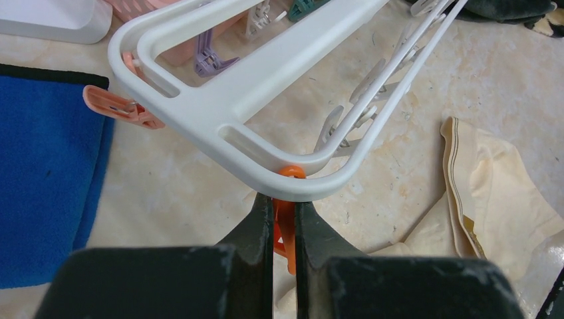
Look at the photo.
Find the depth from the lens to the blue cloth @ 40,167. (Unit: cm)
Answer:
19.5
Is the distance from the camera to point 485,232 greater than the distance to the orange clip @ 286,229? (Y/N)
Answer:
Y
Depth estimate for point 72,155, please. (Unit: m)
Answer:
0.201
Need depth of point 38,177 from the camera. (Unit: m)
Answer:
0.194
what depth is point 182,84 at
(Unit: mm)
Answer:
125
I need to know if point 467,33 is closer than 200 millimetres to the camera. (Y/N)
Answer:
N
